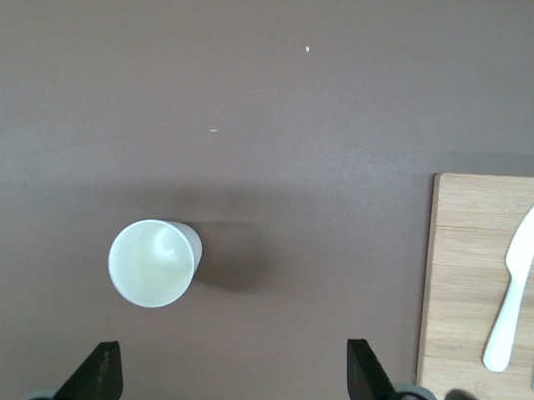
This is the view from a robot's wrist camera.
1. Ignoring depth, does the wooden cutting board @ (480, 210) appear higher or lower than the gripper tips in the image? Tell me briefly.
The wooden cutting board @ (480, 210) is higher in the image.
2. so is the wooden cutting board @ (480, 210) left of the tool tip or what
No.
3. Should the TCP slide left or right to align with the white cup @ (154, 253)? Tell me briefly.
Left.
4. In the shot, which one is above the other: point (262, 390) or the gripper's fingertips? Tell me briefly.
In the shot, the gripper's fingertips are above point (262, 390).
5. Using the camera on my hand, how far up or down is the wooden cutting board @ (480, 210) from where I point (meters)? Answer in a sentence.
It's 0.032 meters up.
